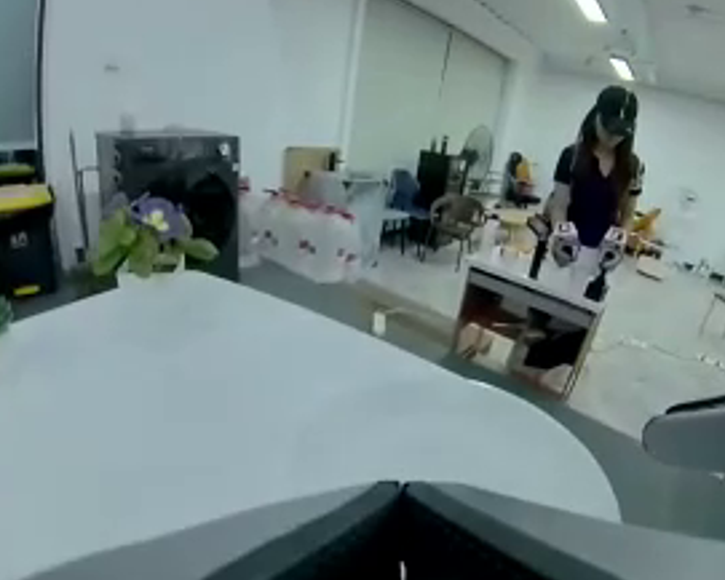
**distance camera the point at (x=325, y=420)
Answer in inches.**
14.0 inches.

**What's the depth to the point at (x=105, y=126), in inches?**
85.2 inches.

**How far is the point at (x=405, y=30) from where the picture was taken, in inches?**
144.2 inches.

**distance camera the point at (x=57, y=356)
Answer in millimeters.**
369 millimeters.

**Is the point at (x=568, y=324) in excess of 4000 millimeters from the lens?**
No.

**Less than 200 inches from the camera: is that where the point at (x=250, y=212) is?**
Yes.

